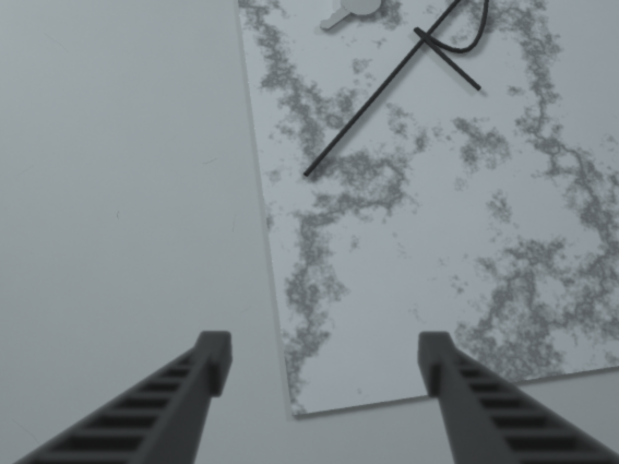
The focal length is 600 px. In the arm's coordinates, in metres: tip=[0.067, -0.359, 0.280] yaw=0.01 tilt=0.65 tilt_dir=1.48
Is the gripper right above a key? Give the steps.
Key: pixel (352, 10)
Going straight down, the gripper lands at: (297, 420)
Offset right in the image: about 0.029 m
Offset up in the image: about 0.250 m
Image right, in the arm's axes = (cos(yaw), sin(yaw)) = (cos(0.01), sin(0.01)) = (1.000, 0.010)
Image up, in the arm's axes = (-sin(yaw), cos(yaw)) = (-0.010, 1.000)
Move = offset right * image right + offset up * image up = 0.029 * (1.000, 0.010) + 0.250 * (-0.010, 1.000) = (0.027, 0.250) m
Goal = tip + move = (0.067, -0.359) + (0.027, 0.250) = (0.094, -0.109) m
Distance to move = sqrt(0.027^2 + 0.250^2) = 0.251 m
Lined up (within 0.02 m)? 0.251 >= 0.02, so no
